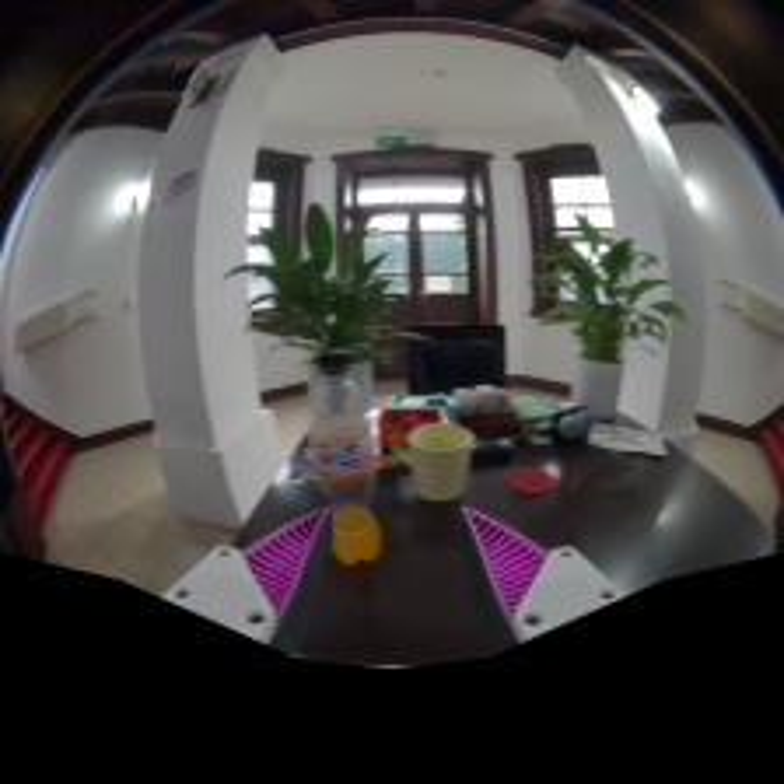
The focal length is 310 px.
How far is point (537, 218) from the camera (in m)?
2.637
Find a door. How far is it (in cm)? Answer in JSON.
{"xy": [428, 246], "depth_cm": 330.4}
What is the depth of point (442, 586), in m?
0.309
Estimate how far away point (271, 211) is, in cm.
300.7
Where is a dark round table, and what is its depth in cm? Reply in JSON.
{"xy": [596, 526], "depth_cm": 35.2}
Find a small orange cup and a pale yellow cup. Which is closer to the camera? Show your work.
Small orange cup: pixel (355, 537), depth: about 32.6 cm
Pale yellow cup: pixel (439, 460), depth: about 41.4 cm
Comparison: 32.6 < 41.4
Closer: small orange cup
